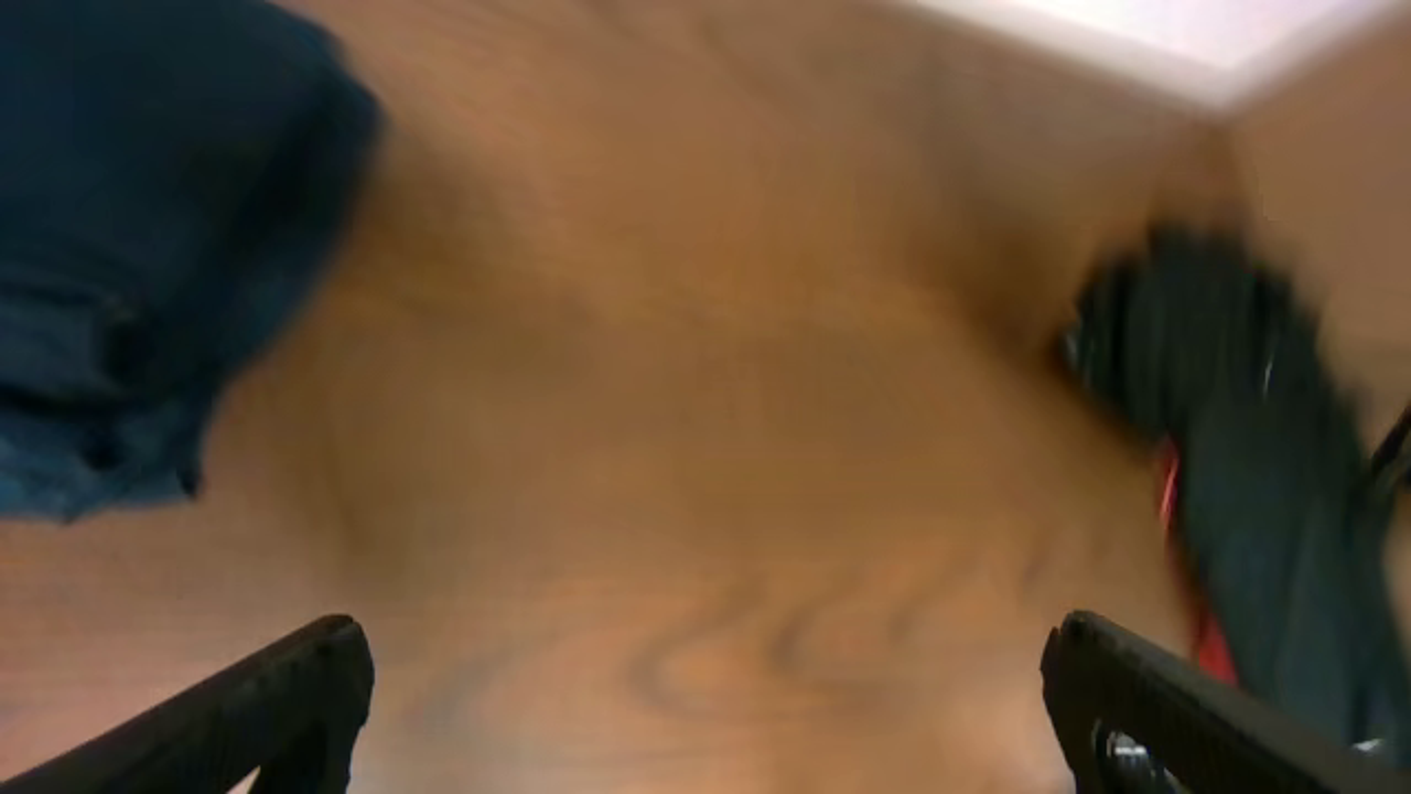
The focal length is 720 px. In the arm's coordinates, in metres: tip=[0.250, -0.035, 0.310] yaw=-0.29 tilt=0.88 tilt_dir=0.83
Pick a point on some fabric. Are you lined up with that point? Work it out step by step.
Fabric: at (188, 120)
Spot straight below the gripper: (414, 632)
Offset right in the picture ≈ -0.128 m
Offset up in the picture ≈ 0.211 m
Picture right, in the arm's axes = (cos(yaw), sin(yaw)) = (cos(-0.29), sin(-0.29)) = (0.958, -0.286)
Picture up, in the arm's axes = (-sin(yaw), cos(yaw)) = (0.286, 0.958)
Move = offset right * picture right + offset up * picture up = -0.128 * (0.958, -0.286) + 0.211 * (0.286, 0.958) = (-0.062, 0.239) m
Goal = tip + move = (0.250, -0.035) + (-0.062, 0.239) = (0.188, 0.204) m
Distance to move = sqrt((-0.062)^2 + 0.239^2) = 0.247 m
Lined up (within 0.02 m)? 0.247 >= 0.02, so no
